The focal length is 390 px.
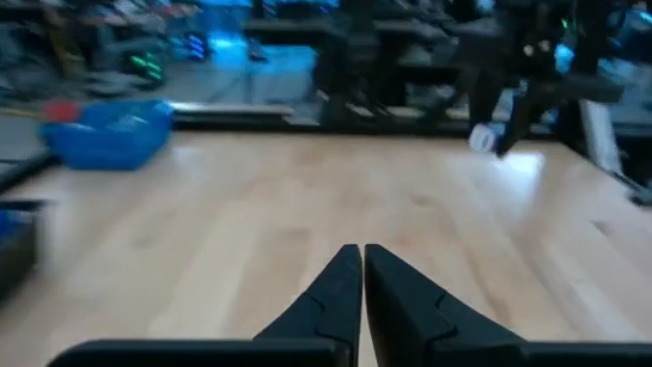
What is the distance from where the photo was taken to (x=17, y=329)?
25.2cm

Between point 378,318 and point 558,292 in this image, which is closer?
point 378,318

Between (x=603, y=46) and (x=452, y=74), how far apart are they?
0.407 meters

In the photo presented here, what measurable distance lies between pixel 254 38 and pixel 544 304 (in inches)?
37.80

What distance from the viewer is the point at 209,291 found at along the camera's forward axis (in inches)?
11.40

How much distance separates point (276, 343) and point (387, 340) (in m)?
0.052

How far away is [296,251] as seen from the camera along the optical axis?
0.338 metres

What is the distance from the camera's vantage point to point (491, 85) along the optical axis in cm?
39.4

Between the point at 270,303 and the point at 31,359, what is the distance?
150mm

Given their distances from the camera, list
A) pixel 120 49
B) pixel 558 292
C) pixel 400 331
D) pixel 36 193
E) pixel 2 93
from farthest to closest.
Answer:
pixel 120 49 > pixel 2 93 > pixel 36 193 > pixel 558 292 > pixel 400 331

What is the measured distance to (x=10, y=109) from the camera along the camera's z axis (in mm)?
3446

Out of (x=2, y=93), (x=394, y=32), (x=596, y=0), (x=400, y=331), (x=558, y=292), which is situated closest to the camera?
(x=400, y=331)

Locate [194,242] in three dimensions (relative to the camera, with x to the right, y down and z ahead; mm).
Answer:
(-119, 53, 349)

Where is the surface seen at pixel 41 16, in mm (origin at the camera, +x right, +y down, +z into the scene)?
(-2534, -1489, 3413)

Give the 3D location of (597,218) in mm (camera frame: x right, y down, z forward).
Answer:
(280, 36, 398)

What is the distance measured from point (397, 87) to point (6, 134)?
3.351 meters

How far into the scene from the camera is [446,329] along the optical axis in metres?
0.061

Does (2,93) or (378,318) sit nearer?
(378,318)

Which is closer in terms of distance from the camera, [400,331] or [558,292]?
[400,331]

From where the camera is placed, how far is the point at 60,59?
3.591 meters

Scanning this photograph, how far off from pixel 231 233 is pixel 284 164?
173 mm

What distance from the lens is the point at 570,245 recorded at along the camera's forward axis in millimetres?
352

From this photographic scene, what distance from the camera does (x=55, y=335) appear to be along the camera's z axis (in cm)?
24.9
